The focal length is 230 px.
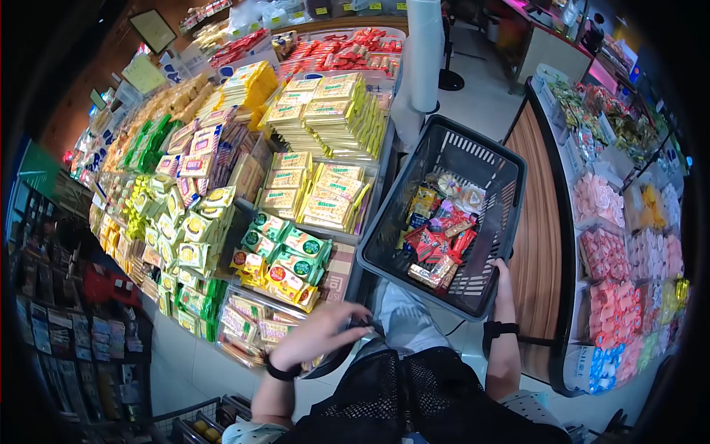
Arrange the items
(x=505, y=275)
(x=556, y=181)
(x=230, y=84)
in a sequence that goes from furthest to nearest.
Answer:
(x=556, y=181)
(x=230, y=84)
(x=505, y=275)

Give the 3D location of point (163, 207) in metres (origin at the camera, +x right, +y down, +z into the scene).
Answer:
(-0.484, -0.050, 0.434)

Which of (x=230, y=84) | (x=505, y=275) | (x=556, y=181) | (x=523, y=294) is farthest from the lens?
(x=523, y=294)

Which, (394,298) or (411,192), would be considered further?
(411,192)

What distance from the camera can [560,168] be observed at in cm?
63.5

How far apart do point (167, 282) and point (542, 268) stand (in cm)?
140.2

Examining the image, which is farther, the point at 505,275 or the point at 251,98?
the point at 251,98

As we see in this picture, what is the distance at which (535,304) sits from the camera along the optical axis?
2.275 ft

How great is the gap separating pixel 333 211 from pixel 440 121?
0.40 metres

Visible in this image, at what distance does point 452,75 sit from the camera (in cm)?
182.4

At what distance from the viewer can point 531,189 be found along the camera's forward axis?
3.006 feet

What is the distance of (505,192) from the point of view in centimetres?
54.1

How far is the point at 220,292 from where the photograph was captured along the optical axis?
0.53 m

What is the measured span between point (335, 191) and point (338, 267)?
18.2 centimetres

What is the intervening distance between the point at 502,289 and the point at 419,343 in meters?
0.23

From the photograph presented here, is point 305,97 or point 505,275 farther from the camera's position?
point 305,97

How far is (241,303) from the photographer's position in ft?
1.59

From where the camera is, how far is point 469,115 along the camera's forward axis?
173.3 centimetres

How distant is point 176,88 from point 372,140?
2.608 ft

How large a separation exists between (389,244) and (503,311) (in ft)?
1.39

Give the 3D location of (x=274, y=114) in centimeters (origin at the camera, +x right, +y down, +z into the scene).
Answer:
(-21.3, -30.9, 54.3)

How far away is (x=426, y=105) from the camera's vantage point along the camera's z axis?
0.50m

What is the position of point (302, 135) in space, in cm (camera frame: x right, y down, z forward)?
(-13.5, -25.2, 57.5)
